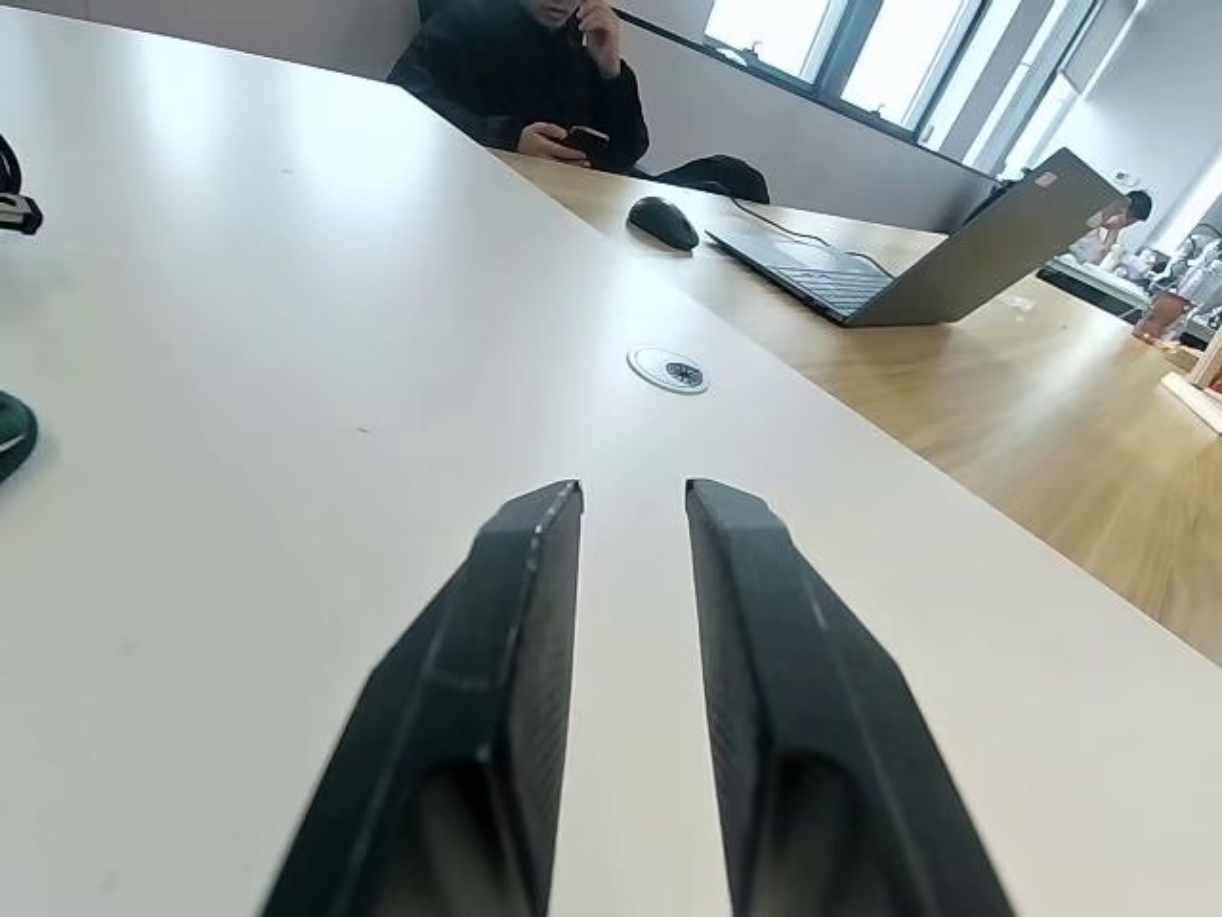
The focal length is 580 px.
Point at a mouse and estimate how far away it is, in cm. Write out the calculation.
Position in the image: (655, 214)
Opposite edges: (636, 205), (697, 240)
Size in pixels = sqrt((697 - 636)^2 + (240 - 205)^2) = 70 px
True size ≈ 8.4 cm
Depth = focal length * true size / size in pixels = 580 * 8.4 / 70 = 69.6 cm
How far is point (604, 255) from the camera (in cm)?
50.6
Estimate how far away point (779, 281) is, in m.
0.658
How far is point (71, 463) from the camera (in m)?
0.184
